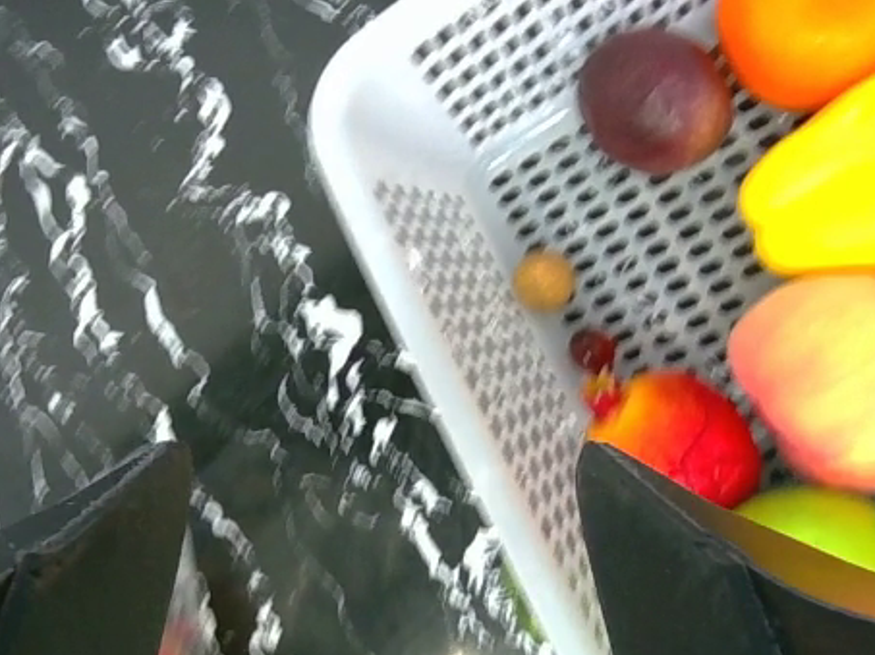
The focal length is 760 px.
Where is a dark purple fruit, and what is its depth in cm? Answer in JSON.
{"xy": [655, 95], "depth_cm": 30.2}
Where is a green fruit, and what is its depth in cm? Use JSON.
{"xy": [843, 524], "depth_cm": 25.1}
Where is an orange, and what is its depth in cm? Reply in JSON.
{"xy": [827, 2], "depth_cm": 27.5}
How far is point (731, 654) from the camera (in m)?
0.084
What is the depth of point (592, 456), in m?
0.143
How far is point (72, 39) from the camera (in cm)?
46.9
